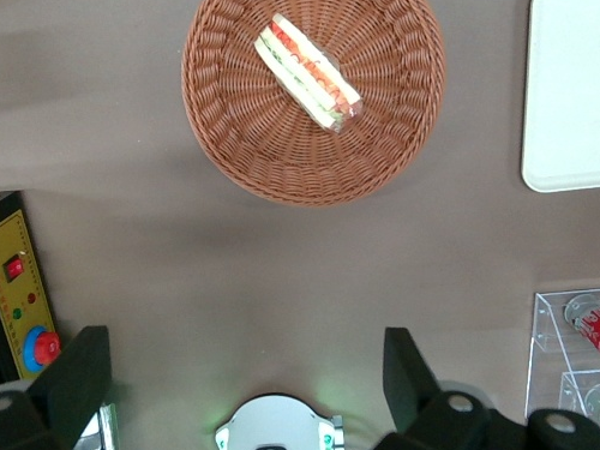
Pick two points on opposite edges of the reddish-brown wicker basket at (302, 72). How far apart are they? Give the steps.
Real span ~ 28.7 cm
Endpoints: (183, 72), (443, 72)
Span in pixels = 443 - 183 = 260 px
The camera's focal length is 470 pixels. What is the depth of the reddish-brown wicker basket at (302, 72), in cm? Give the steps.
Depth = focal length * real span / span in pixels = 470 * 28.7 / 260 = 51.9 cm
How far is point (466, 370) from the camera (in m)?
0.703
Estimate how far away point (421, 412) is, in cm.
10.4
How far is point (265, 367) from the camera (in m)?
0.705
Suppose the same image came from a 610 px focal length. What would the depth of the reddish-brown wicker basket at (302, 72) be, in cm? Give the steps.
Depth = focal length * real span / span in pixels = 610 * 28.7 / 260 = 67.3 cm
